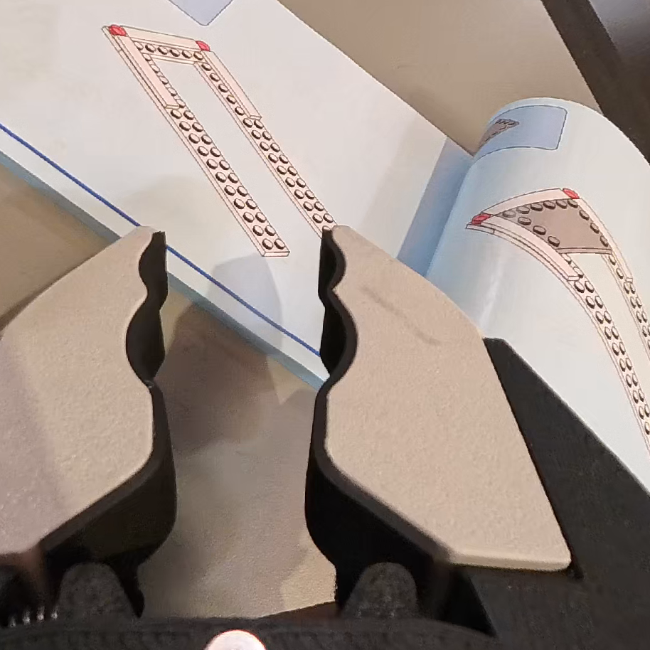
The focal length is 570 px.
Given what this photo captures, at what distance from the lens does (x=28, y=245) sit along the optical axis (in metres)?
0.145

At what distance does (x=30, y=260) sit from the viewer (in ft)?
0.472

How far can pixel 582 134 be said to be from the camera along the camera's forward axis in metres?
0.203

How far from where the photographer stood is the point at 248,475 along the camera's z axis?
160 millimetres

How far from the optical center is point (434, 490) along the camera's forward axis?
7.4cm

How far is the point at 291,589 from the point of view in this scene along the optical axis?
15.7cm

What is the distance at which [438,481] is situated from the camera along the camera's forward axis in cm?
7.5

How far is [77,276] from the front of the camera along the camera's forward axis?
0.103 metres

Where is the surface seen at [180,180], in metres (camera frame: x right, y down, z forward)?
(-0.046, -0.046, 0.170)

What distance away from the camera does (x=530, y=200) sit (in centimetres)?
18.4
